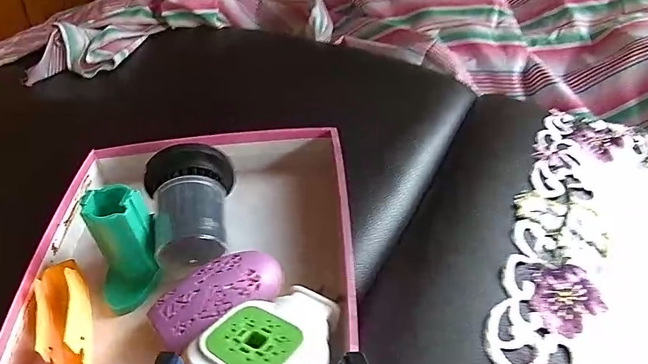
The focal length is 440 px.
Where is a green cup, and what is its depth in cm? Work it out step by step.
Position in the image: (120, 240)
Opposite edges: (107, 185), (142, 303)
Span in the image = sqrt((142 - 107)^2 + (303 - 185)^2) = 123 px
Physical span: about 7.2 cm
Depth = focal length * physical span / span in the image = 440 * 7.2 / 123 = 25.8 cm
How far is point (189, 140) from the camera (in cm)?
30.8
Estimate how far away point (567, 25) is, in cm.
44.2
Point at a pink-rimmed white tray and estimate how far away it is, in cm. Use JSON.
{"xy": [345, 247], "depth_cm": 22.0}
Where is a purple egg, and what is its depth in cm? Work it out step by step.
Position in the image: (216, 297)
Opposite edges: (154, 329), (275, 260)
Span in the image = sqrt((275 - 154)^2 + (329 - 260)^2) = 139 px
Physical span: about 7.1 cm
Depth = focal length * physical span / span in the image = 440 * 7.1 / 139 = 22.5 cm
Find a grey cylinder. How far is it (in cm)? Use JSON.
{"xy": [191, 211], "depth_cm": 24.2}
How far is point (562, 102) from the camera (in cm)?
43.3
